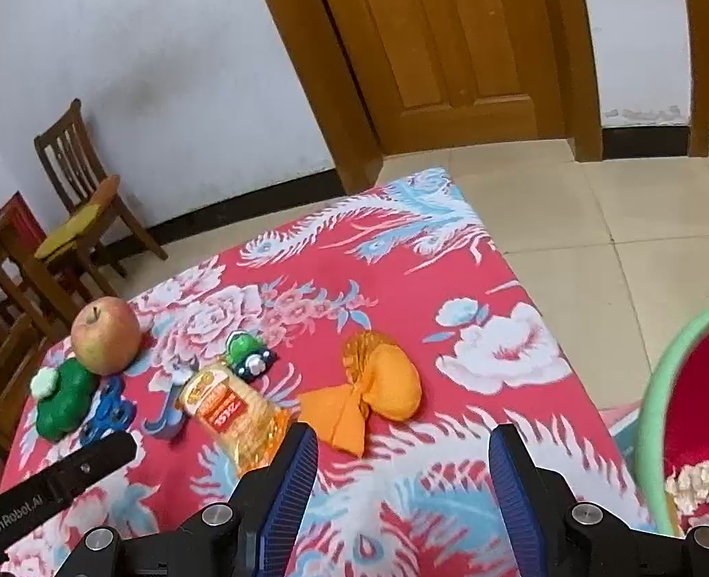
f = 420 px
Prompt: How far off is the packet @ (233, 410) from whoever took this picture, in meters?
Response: 0.230 m.

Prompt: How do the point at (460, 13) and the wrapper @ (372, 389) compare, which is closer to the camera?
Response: The wrapper @ (372, 389).

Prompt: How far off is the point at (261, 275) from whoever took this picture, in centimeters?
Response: 36.7 cm.

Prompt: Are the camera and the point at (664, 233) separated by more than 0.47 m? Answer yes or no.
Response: Yes.

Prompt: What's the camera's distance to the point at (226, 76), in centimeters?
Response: 138.5 cm.

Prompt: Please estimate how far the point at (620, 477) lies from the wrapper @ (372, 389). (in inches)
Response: 4.9 in.

